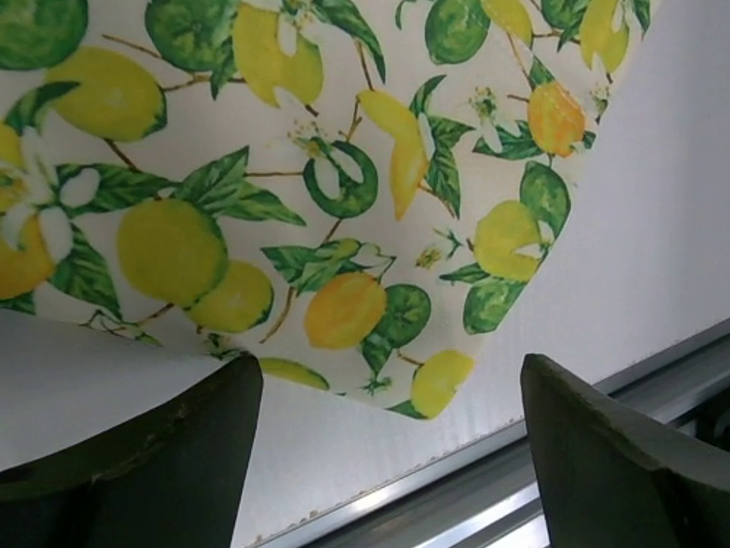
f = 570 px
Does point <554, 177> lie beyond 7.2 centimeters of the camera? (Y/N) Y
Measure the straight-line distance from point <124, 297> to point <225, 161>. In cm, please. 4.0
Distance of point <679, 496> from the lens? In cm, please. 6.5
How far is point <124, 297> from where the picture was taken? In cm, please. 13.7
